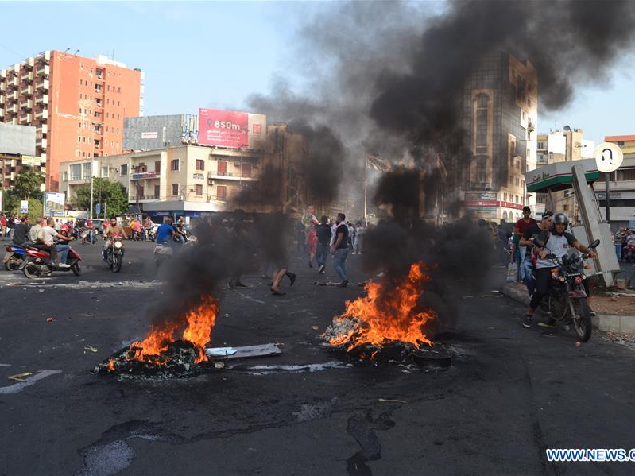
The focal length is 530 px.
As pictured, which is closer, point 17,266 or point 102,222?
point 17,266

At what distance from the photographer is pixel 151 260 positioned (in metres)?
19.1

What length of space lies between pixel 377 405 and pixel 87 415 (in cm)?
221

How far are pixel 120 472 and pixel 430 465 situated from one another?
182 cm

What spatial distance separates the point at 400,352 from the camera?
18.4ft

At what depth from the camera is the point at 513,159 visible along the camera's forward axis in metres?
9.15

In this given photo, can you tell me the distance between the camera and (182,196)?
4022 cm

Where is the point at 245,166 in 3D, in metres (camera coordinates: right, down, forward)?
(-1.01, -1.01, 7.41)

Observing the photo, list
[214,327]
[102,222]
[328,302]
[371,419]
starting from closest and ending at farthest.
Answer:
[371,419] → [214,327] → [328,302] → [102,222]

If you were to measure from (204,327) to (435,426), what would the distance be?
294cm

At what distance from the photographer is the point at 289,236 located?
8.29 metres

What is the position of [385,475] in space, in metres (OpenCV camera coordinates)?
(0.39, 1.37, 3.03)

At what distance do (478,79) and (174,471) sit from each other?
6.65m

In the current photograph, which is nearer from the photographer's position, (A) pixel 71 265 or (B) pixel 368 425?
(B) pixel 368 425

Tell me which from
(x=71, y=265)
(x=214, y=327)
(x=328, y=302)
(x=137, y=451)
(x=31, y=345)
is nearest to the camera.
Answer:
(x=137, y=451)

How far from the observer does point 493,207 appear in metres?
9.31

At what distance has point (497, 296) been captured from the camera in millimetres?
10914

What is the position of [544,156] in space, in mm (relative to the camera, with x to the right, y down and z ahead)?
(32767, -11733, 76388)

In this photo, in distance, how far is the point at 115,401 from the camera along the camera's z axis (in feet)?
13.8

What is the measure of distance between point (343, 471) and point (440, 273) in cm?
446

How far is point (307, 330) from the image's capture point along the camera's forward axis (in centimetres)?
719

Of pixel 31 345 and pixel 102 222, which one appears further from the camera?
pixel 102 222

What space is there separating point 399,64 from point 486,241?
3.01 meters
